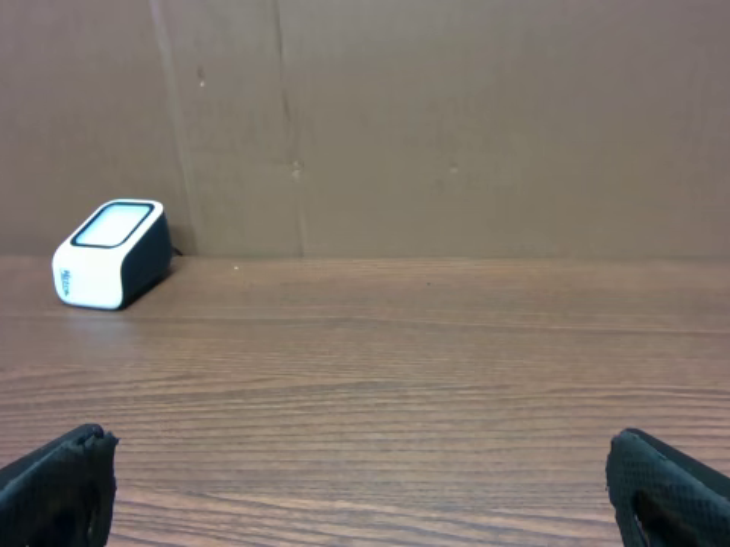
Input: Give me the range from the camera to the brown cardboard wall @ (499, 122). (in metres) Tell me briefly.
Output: Roughly 0.558 meters from the viewpoint.
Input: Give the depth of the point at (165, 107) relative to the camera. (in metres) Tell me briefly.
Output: Depth: 0.595 meters.
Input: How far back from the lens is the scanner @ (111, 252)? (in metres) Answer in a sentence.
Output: The scanner @ (111, 252) sits about 0.530 meters away.
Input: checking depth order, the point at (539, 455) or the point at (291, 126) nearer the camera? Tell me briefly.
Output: Going with the point at (539, 455).
